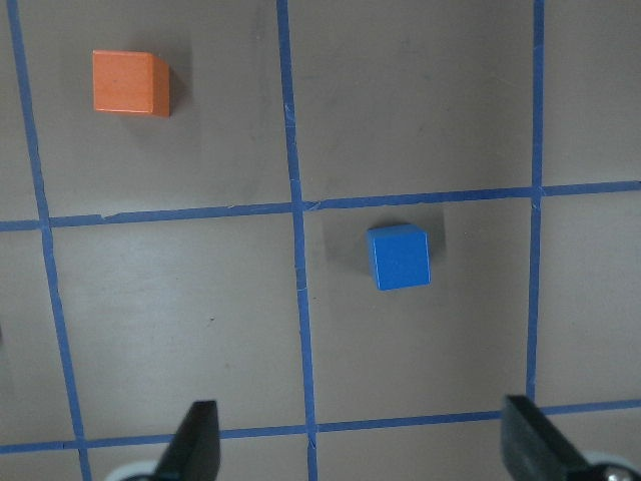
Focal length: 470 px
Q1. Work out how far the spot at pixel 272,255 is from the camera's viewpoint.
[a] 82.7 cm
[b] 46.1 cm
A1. b

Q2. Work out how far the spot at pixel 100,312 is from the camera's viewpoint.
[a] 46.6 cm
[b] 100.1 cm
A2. a

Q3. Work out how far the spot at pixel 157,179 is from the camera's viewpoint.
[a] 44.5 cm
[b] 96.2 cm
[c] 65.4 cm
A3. a

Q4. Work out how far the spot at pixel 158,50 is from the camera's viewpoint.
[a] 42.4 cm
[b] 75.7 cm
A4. a

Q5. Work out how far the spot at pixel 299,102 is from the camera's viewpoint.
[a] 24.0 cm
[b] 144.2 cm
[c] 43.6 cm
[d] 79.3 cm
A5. c

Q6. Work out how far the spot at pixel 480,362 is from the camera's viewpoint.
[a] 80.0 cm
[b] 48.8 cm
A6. b

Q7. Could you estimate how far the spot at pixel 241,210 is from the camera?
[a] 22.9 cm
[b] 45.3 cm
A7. b

